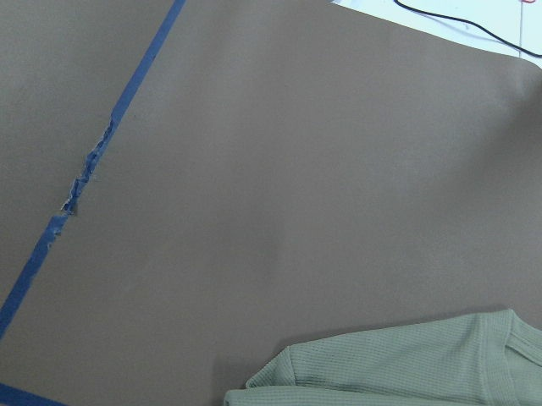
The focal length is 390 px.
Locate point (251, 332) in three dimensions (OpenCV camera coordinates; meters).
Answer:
(-0.014, 0.087, 0.267)

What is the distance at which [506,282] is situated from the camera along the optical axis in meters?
0.30

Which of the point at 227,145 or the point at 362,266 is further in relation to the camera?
the point at 227,145

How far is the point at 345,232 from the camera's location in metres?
0.30

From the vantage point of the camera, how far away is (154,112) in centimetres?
32.2

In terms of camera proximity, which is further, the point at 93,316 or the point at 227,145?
the point at 227,145

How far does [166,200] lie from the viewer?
295mm

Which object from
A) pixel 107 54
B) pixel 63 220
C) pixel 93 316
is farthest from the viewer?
pixel 107 54

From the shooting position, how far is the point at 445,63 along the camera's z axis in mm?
381

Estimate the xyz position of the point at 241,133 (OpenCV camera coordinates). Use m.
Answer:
(-0.024, -0.059, 0.325)

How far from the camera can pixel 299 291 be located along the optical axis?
0.28 metres

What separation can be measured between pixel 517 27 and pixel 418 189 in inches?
16.68

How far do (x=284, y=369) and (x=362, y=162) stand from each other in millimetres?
172

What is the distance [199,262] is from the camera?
280 mm

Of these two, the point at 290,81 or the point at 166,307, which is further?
the point at 290,81

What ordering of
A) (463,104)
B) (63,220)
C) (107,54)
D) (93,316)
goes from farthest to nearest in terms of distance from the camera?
(463,104), (107,54), (63,220), (93,316)

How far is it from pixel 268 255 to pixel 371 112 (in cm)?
16.0

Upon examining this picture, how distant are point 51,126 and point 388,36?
0.31 m

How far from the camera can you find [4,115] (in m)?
0.31

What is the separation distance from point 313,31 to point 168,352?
307mm

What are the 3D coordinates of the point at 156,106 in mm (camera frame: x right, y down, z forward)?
(-95, -81, 324)

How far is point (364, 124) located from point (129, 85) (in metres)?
0.20

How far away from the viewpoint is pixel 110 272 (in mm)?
270
